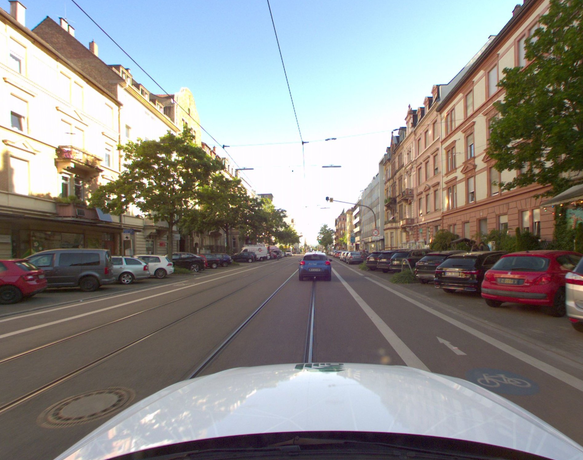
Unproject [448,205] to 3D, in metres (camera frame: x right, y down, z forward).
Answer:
(15.10, -2.26, 27.44)

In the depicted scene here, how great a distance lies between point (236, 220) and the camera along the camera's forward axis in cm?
3503

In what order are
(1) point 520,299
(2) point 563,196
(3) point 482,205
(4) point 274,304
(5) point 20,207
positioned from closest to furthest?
(1) point 520,299 < (4) point 274,304 < (2) point 563,196 < (5) point 20,207 < (3) point 482,205

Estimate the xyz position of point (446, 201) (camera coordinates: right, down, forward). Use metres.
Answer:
(15.12, -2.67, 27.95)

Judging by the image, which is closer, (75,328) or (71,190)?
(75,328)

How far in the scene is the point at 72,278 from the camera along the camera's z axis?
13.0m

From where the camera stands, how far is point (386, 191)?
5259 cm

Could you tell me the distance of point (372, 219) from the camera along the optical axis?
216ft

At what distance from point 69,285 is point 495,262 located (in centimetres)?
1564

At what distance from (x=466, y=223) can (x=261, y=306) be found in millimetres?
22652

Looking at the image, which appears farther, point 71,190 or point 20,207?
point 71,190

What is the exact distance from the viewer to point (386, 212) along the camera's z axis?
171ft

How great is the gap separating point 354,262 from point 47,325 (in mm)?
29782

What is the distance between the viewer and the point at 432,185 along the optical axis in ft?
102

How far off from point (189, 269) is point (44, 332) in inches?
712

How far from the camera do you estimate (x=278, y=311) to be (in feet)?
25.0

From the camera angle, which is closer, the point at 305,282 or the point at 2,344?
the point at 2,344

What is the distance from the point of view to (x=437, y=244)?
25292mm

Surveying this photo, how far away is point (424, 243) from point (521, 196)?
1614cm

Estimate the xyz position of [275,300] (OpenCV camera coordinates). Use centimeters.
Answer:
(-45, 220, 933)

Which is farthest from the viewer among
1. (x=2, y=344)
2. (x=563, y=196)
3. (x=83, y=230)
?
(x=83, y=230)

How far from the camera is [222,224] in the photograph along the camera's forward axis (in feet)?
117

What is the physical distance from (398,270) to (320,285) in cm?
641
